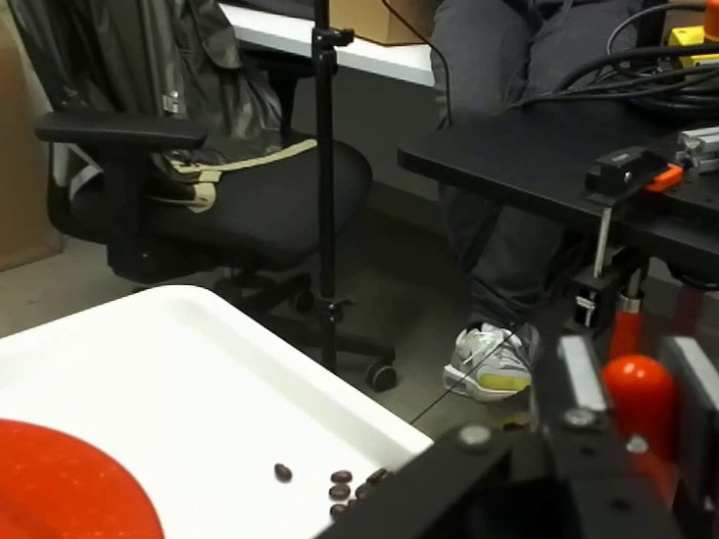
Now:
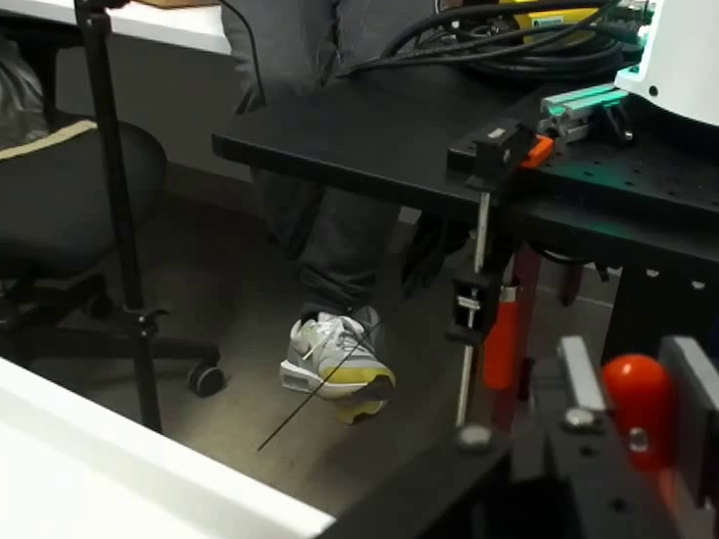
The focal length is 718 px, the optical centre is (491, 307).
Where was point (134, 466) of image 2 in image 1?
[303, 389]
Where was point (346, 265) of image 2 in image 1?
[512, 281]
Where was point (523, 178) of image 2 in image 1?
[648, 200]
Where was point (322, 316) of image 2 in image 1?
[485, 326]
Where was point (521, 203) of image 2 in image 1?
[647, 222]
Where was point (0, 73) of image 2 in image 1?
[252, 97]
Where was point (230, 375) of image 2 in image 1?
[402, 376]
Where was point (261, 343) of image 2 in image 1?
[433, 351]
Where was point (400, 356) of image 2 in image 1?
hidden
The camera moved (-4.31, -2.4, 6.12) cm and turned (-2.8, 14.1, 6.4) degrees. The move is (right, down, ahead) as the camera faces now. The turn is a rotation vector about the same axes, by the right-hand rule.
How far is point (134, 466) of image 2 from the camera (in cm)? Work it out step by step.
Match in image 1: (303, 389)
Lens distortion: small
With the camera's turn undone = (303, 389) rotated by (2.8, -14.1, -6.4) degrees = (109, 393)
Shift in y = 393 - 466 = -73 px
Pixels from centre = 393 - 307 = 86 px
Depth = (focal length * move down - pixels from centre * move ahead) / shift = (718 * (-2.4) - 86 * 6.12) / (-73) = (-1723.2 - 526.32) / (-73) = -2249.52 / (-73) = 30.8 cm
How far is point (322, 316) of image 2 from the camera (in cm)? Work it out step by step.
Match in image 1: (485, 326)
Lens distortion: small
With the camera's turn undone = (485, 326) rotated by (2.8, -14.1, -6.4) degrees = (305, 302)
Shift in x = 305 - 322 = -17 px
Pixels from centre = 305 - 491 = -186 px
Depth = (focal length * move right - pixels from centre * move ahead) / shift = (718 * (-4.31) - (-186) * 6.12) / (-17) = (-3094.58 - (-1138.32)) / (-17) = -1956.26 / (-17) = 115.1 cm
